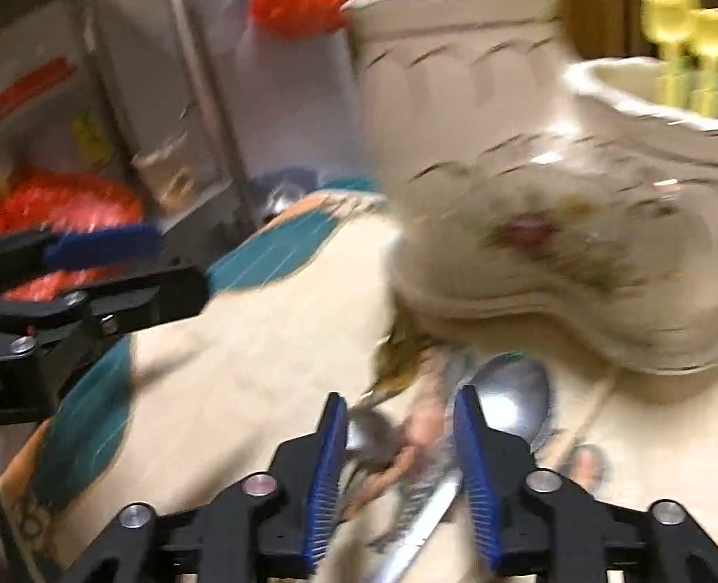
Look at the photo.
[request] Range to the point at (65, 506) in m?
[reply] The point at (65, 506) appears at a camera distance of 0.162 meters.
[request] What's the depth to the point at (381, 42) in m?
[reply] The depth of the point at (381, 42) is 0.131 meters.
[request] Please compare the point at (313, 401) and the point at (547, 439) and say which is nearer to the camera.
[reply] From the camera's viewpoint, the closer of the point at (313, 401) and the point at (547, 439) is the point at (547, 439).
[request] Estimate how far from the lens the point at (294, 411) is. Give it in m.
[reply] The z-distance from the camera to the point at (294, 411) is 0.187 meters.
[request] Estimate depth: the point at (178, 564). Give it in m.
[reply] The point at (178, 564) sits 0.066 meters from the camera.
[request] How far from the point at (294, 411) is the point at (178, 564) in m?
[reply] The real-world distance between the point at (178, 564) and the point at (294, 411) is approximately 0.122 meters.
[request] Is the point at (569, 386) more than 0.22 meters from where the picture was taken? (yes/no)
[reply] no
